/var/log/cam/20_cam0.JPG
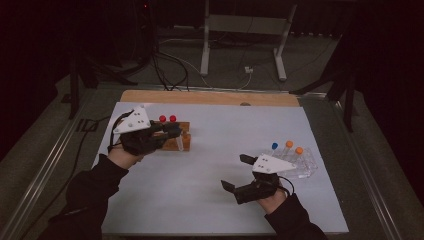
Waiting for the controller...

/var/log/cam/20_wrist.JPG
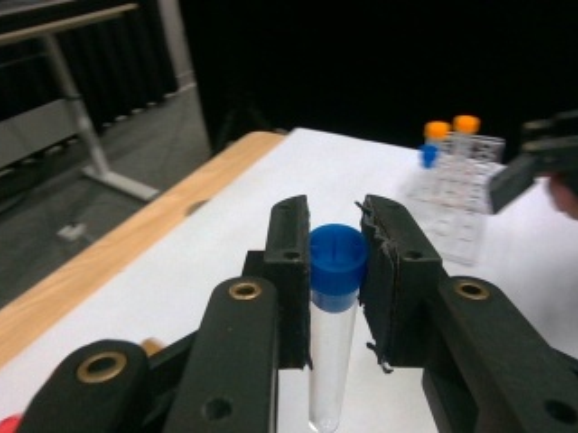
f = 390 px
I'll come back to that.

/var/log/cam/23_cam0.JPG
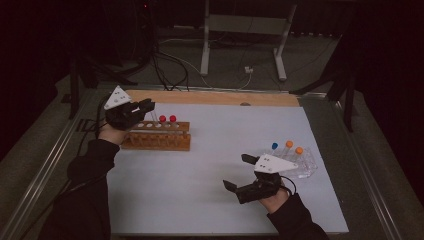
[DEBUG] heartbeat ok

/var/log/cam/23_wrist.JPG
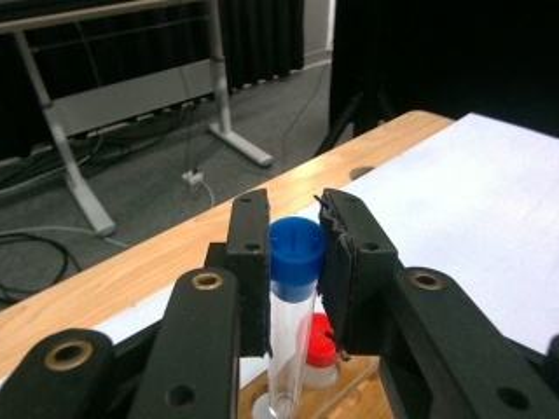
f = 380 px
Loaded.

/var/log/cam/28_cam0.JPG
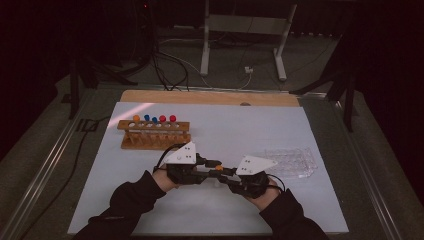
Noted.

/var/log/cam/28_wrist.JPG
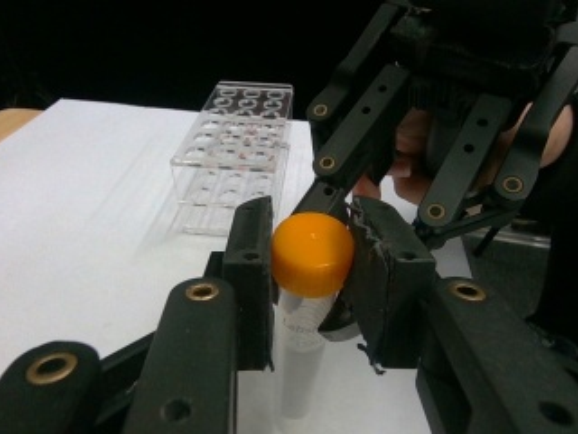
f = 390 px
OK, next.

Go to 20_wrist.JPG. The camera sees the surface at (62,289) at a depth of 45.6 centimeters.
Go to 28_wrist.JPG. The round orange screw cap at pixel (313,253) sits 9.8 centimeters from the camera.
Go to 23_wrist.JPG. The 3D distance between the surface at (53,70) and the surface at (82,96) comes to 26.7 centimeters.
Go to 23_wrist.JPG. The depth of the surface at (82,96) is 145.0 centimeters.
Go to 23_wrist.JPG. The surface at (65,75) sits 161.1 centimeters from the camera.
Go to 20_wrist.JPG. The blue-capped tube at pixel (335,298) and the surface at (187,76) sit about 292.3 centimeters from each other.
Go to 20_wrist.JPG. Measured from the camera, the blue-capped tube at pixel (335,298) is 9.5 centimeters away.
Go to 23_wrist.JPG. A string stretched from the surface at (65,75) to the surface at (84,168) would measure 41.5 centimeters.
